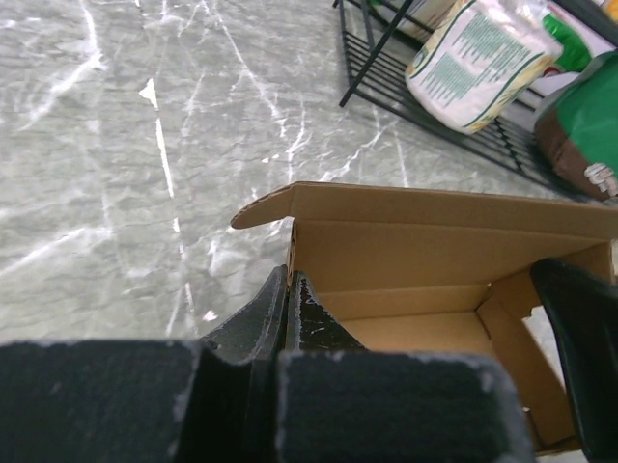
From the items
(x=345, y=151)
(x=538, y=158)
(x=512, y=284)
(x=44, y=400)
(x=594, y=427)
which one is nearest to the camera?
(x=44, y=400)

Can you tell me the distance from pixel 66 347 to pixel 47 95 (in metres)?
0.248

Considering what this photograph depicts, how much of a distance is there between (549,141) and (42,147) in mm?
477

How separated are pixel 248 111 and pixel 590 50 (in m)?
0.401

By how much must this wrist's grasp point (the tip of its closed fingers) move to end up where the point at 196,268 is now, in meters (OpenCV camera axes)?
(-0.055, 0.001, 0.058)

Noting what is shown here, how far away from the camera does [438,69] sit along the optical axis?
13.24 inches

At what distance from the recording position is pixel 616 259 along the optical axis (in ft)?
0.480

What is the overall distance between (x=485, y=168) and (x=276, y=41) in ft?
0.813

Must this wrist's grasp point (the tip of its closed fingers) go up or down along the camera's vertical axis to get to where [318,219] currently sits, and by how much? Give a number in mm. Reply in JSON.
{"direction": "up", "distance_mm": 23}

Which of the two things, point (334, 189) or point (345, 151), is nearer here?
point (334, 189)

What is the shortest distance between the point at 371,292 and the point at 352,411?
0.177 meters

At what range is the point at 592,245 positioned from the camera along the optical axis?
0.494 feet

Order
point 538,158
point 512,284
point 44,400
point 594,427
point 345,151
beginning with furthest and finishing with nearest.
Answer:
point 538,158, point 345,151, point 512,284, point 594,427, point 44,400

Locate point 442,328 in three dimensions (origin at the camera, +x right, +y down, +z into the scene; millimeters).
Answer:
(80, 56, 224)

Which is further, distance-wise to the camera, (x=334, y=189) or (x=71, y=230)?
(x=71, y=230)

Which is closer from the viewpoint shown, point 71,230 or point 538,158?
point 71,230

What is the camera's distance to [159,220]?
213 mm

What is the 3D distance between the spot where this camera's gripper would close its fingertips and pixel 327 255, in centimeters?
1.8

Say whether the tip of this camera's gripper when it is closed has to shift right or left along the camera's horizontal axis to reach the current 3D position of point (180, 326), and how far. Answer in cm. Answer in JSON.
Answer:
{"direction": "left", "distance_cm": 5.8}

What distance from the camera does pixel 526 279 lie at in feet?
0.617

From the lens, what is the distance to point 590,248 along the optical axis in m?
0.152

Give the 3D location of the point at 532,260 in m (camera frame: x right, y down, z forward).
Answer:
(0.104, 0.013, 0.174)

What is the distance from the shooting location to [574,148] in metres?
0.403

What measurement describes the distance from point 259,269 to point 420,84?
0.246 metres

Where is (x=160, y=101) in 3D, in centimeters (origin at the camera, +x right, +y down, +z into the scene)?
(-10.0, -9.0, 25.6)

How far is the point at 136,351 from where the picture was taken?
3.4cm

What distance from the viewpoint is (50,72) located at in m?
0.231
